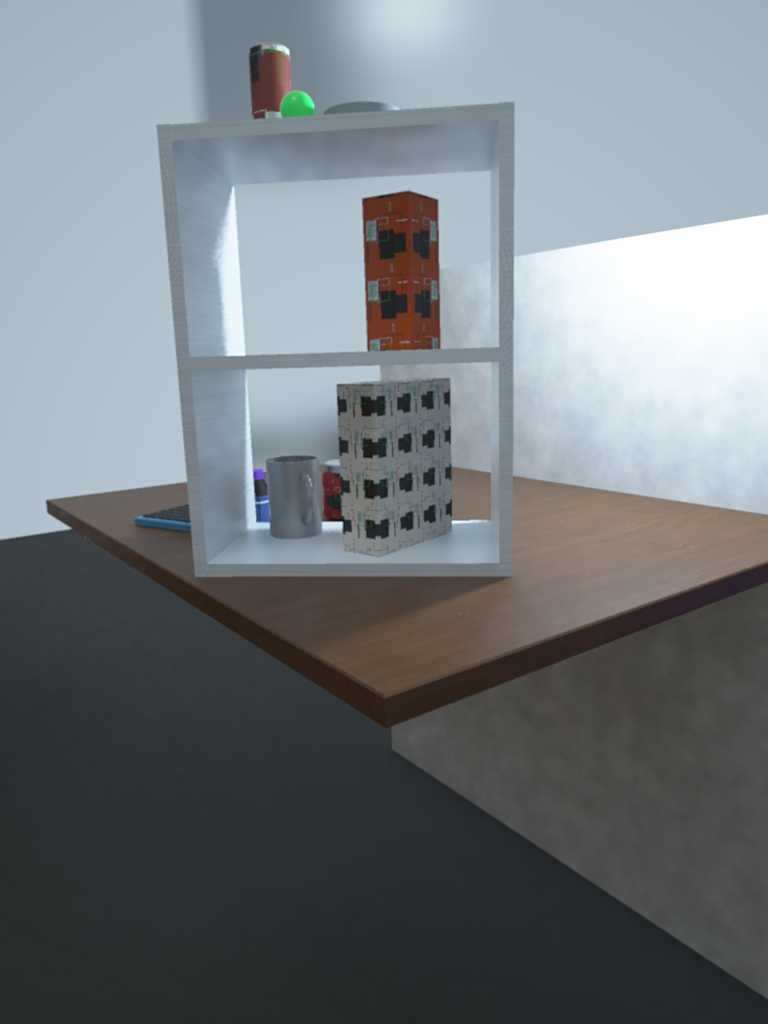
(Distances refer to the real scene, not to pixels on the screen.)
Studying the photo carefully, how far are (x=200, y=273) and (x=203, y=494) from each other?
277 mm

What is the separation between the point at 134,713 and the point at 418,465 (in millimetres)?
1872

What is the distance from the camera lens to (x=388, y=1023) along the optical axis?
131.6 centimetres

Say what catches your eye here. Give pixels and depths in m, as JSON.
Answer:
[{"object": "box", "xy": [394, 463], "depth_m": 0.973}, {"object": "ball", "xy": [296, 105], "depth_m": 0.866}]

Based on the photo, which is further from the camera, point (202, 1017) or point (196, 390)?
point (202, 1017)

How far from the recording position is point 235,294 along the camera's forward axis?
1.10 metres

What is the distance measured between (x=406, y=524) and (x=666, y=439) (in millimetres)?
595

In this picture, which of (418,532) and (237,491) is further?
(237,491)

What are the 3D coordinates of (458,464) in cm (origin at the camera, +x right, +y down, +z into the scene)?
(17.7, -11.3, 180.4)

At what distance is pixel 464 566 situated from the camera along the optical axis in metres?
0.93

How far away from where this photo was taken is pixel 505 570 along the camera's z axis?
92.6 centimetres

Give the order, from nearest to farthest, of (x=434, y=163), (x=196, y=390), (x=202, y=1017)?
(x=196, y=390)
(x=434, y=163)
(x=202, y=1017)

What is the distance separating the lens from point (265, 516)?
1.21m

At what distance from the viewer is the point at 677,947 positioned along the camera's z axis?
1.46 meters

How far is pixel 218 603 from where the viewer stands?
0.87 m

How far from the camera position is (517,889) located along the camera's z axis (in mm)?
1633

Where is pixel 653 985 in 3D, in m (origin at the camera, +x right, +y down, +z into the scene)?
(0.489, 0.859, 1.377)

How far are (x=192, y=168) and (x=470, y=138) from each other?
338 mm
